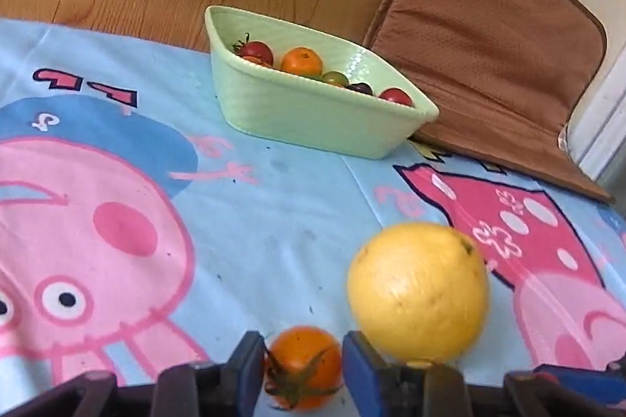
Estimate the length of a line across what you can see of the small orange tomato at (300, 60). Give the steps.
Actual size ≈ 3.8 cm
Edges: (282, 57), (322, 65)
Size in the image = sqrt((322 - 282)^2 + (65 - 57)^2) = 41 px
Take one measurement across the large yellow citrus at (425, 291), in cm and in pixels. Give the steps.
Actual size ≈ 6.2 cm
Edges: (347, 290), (488, 293)
Size in the image = sqrt((488 - 347)^2 + (293 - 290)^2) = 141 px
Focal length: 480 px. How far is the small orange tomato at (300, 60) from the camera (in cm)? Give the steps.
Depth = focal length * actual size / size in the image = 480 * 3.8 / 41 = 44.5 cm
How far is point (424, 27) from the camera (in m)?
0.507
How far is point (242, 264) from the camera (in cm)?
22.3
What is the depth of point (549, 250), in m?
0.363
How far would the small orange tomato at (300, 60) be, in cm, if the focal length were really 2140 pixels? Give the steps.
Depth = focal length * actual size / size in the image = 2140 * 3.8 / 41 = 198.3 cm
